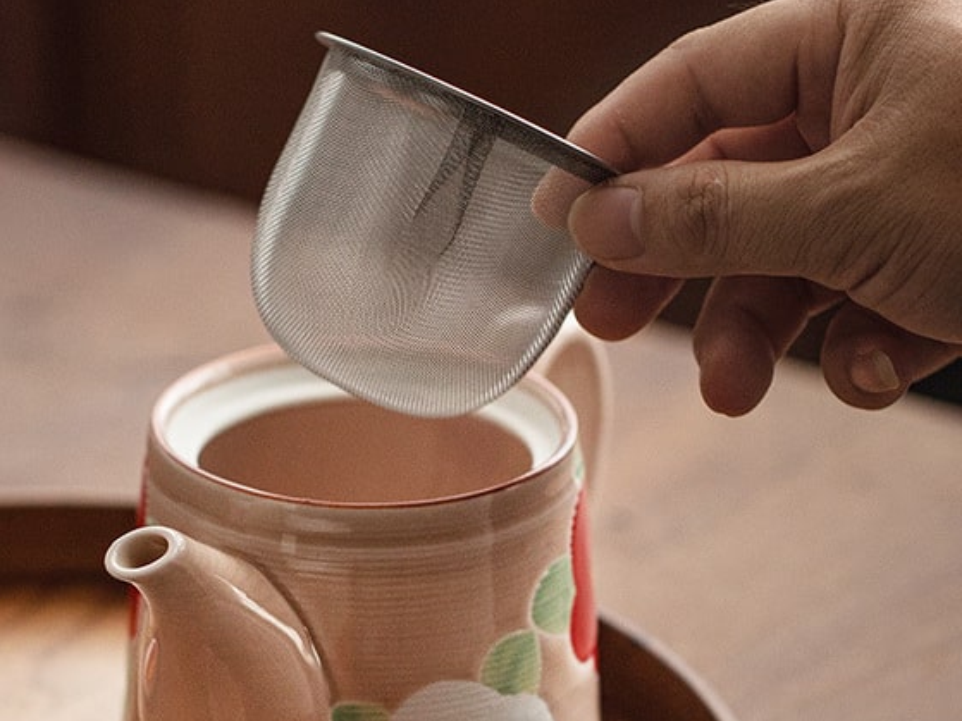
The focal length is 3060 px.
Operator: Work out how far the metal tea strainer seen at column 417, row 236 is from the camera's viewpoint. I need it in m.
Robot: 0.628 m
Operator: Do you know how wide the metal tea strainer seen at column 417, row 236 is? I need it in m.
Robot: 0.078 m
